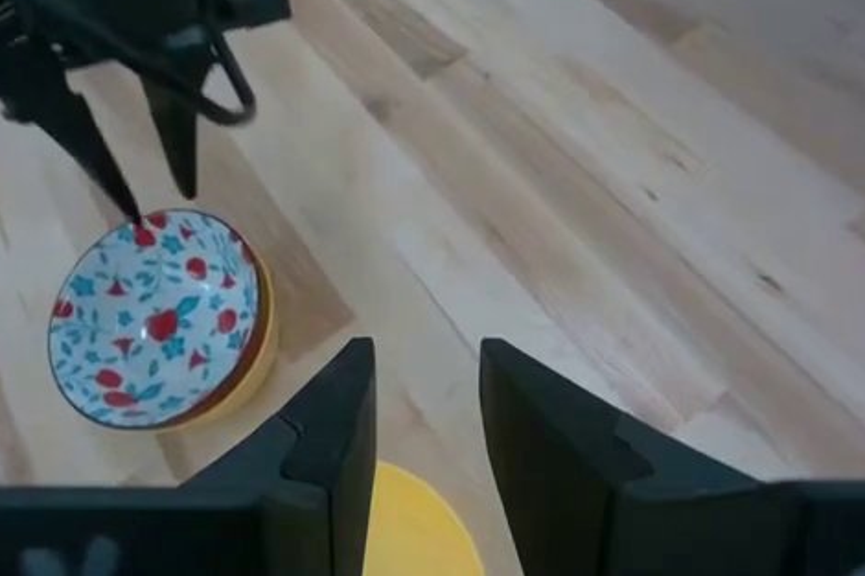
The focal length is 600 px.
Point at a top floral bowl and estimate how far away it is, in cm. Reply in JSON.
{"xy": [157, 304], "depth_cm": 36.2}
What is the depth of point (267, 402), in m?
0.341
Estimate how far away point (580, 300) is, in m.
0.330
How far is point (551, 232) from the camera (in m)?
0.350
